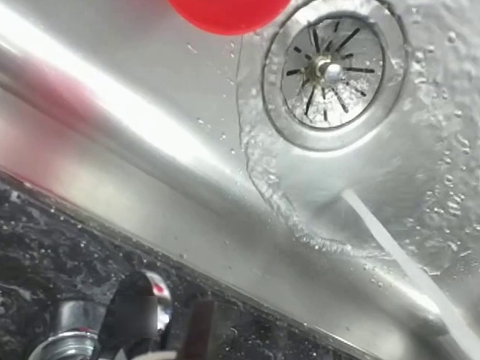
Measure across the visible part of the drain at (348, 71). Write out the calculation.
Actual size ≈ 10.4 cm
Edge pixels: (264, 71), (403, 71)
Apparent size = 403 - 264 = 139 px
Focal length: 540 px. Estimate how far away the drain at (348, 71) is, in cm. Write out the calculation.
Distance = focal length * actual size / apparent size = 540 * 10.4 / 139 = 40.4 cm
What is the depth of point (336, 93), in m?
0.393
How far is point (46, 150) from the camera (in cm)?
27.4
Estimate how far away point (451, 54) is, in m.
0.399
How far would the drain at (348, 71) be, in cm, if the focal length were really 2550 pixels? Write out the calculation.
Distance = focal length * actual size / apparent size = 2550 * 10.4 / 139 = 190.8 cm
